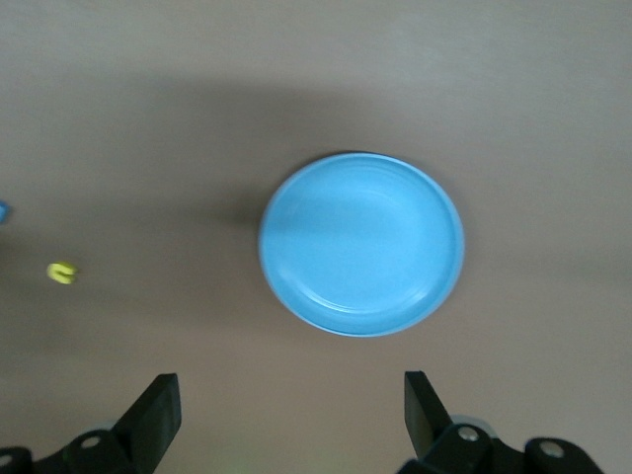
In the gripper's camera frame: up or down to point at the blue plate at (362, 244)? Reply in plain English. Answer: Up, in the image.
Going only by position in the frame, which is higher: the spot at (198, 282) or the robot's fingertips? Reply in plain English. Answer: The spot at (198, 282) is higher in the frame.
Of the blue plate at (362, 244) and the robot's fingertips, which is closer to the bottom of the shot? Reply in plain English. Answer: The robot's fingertips are closer to the bottom edge than the blue plate at (362, 244).
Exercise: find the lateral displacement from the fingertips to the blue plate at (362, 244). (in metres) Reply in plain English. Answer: From here, 0.059 m right.
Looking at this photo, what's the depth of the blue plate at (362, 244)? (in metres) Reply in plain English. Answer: It's roughly 0.393 m from the lens.
